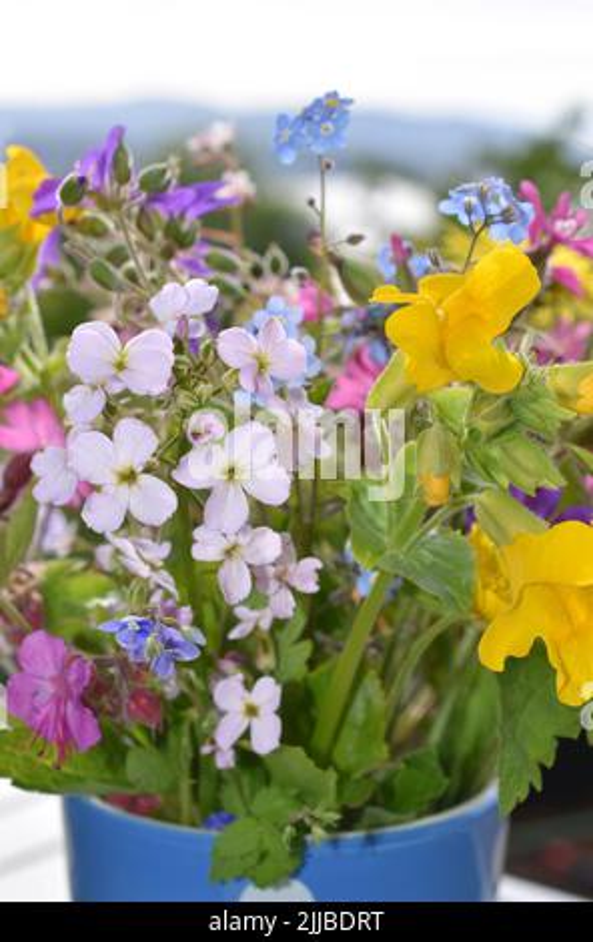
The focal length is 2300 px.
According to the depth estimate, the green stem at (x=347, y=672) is 45.1 cm from the camera.
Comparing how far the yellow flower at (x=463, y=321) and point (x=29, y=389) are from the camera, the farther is point (x=29, y=389).
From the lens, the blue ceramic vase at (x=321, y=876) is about 47.1 cm away.
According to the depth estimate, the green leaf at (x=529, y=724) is 43.9 cm from the camera.
